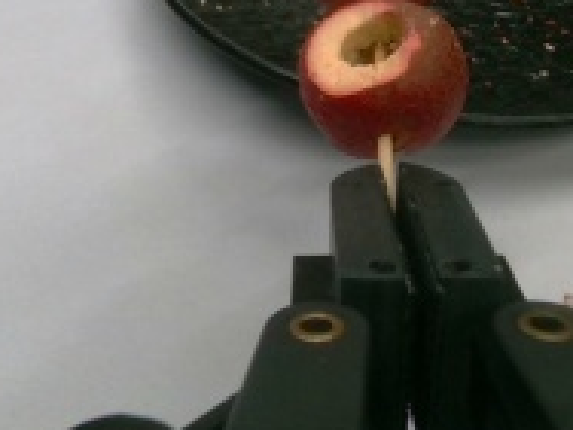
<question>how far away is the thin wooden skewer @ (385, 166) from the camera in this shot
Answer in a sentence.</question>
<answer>Seen from the camera, the thin wooden skewer @ (385, 166) lies at a depth of 9.8 centimetres.</answer>
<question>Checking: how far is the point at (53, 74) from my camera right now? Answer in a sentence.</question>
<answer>In camera coordinates, the point at (53, 74) has a depth of 20.2 centimetres.</answer>
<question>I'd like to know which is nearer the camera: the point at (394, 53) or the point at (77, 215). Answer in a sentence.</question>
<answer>Of the two, the point at (394, 53) and the point at (77, 215), the one nearest the camera is the point at (394, 53).</answer>
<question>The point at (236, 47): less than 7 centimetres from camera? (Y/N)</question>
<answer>N</answer>
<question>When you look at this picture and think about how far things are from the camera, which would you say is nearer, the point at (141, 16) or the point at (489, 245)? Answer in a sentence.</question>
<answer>Of the point at (141, 16) and the point at (489, 245), the lower depth value goes to the point at (489, 245).</answer>
